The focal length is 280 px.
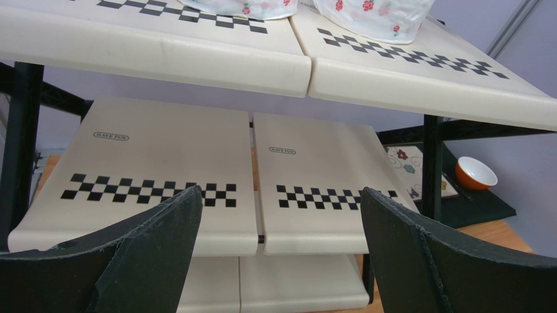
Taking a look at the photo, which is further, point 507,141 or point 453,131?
point 507,141

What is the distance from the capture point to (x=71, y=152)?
334mm

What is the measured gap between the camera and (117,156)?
1.141 feet

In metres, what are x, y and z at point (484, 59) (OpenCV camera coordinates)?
(0.213, -0.105, 0.294)

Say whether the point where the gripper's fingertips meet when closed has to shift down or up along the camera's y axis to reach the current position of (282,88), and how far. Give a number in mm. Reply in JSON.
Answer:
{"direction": "up", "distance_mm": 62}

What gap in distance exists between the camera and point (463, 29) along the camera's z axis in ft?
2.527

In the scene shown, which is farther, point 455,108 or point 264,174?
point 264,174

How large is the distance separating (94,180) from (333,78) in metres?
0.290

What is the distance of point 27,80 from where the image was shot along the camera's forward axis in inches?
10.45

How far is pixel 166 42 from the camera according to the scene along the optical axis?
0.152 metres

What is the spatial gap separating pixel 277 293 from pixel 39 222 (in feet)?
1.134

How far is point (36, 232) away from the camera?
0.258 m

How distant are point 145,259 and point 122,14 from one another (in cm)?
15.0

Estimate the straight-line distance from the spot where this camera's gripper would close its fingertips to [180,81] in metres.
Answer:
0.086

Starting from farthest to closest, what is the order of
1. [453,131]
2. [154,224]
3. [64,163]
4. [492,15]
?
[492,15] > [453,131] > [64,163] > [154,224]

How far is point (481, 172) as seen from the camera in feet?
2.804

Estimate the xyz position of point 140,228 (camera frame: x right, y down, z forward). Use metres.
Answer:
(-0.045, 0.022, 0.089)

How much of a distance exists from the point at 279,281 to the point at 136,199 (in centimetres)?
29.0

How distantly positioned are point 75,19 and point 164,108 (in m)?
0.298

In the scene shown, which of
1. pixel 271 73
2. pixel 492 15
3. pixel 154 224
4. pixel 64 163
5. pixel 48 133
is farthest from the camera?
pixel 492 15

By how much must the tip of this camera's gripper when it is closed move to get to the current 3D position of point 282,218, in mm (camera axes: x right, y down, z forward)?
(1, 52, 187)

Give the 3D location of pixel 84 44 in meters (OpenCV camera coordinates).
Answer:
(-0.101, -0.059, 0.143)

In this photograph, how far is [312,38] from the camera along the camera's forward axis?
21.4 cm

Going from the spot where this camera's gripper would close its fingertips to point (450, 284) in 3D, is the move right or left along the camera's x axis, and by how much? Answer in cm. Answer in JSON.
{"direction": "right", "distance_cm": 4.3}

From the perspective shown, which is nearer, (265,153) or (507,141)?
(265,153)

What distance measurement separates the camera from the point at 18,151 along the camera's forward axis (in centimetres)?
25.9

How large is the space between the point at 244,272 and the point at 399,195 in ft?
0.939
